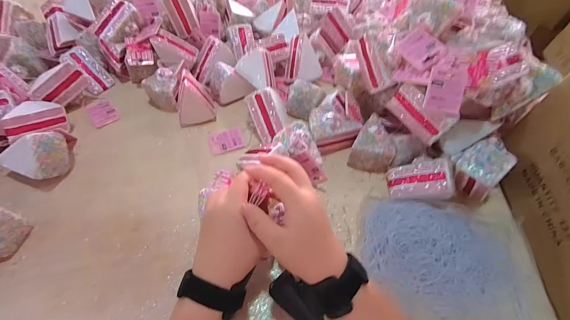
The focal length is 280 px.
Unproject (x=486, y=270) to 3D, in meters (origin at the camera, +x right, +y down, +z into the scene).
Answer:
(0.267, 0.147, 0.371)

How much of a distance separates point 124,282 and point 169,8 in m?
0.495

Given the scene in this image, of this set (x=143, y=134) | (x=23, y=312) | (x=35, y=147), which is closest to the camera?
(x=23, y=312)

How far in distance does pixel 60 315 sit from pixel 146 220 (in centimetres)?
14.4

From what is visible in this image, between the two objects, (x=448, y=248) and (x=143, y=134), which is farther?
(x=143, y=134)

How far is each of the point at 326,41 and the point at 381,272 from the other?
1.554 ft

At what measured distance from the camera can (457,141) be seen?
17.84 inches

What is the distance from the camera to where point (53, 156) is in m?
0.432

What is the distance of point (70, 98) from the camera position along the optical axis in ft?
1.684

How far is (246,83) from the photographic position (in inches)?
20.86

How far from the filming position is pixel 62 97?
503 mm

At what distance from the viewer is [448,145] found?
18.08 inches

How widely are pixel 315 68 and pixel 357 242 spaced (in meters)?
0.340

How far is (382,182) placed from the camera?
0.462m

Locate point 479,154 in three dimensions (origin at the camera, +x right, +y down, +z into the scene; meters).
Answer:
(0.268, -0.008, 0.386)

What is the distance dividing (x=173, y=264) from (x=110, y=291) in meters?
0.082

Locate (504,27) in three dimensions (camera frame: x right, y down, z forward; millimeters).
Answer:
(341, -207, 436)

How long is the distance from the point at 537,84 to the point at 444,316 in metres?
0.334

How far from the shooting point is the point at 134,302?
0.356 m

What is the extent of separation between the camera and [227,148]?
0.492m

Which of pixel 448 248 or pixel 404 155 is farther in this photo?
pixel 404 155

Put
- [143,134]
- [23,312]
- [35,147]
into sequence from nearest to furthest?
[23,312] < [35,147] < [143,134]

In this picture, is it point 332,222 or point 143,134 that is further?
point 143,134
